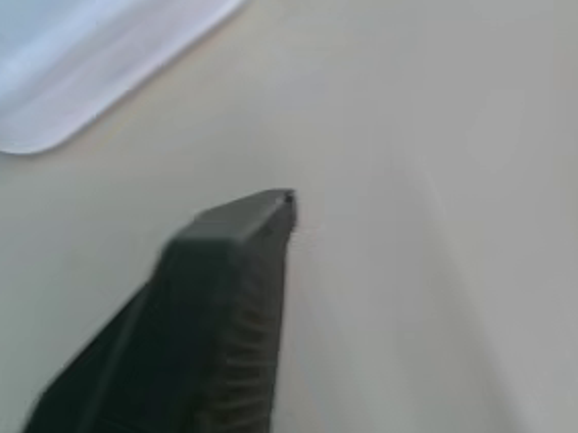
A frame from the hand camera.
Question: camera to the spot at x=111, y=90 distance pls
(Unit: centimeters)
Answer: 18.0 centimeters

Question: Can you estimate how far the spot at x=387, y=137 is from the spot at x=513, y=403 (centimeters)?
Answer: 6.2 centimeters

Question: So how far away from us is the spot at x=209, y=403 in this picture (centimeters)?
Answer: 6.5 centimeters

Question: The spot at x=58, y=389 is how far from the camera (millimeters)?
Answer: 67 millimeters

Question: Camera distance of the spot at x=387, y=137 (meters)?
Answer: 0.172 meters

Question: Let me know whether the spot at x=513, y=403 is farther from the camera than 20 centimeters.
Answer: no

